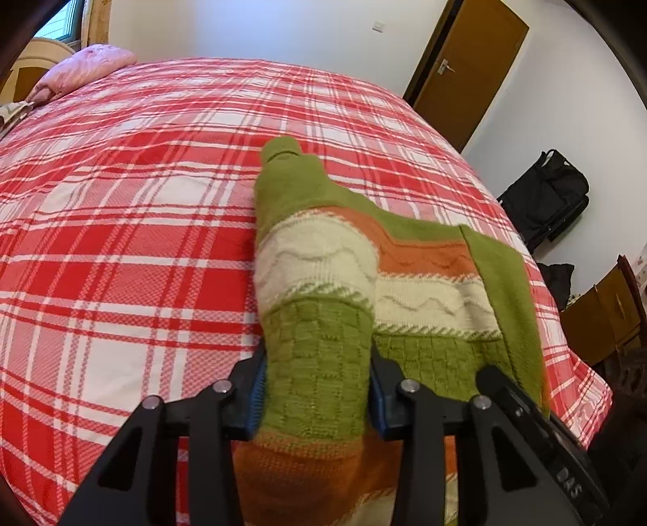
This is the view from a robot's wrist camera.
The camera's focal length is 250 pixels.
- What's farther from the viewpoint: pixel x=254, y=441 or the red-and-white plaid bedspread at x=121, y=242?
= red-and-white plaid bedspread at x=121, y=242
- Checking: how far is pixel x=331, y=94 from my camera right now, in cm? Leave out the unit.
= 51.0
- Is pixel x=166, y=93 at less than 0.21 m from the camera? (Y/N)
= N.
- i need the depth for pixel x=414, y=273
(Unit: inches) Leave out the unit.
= 5.8
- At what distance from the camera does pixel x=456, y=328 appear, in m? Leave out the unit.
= 0.132
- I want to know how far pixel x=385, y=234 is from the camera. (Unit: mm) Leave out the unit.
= 157
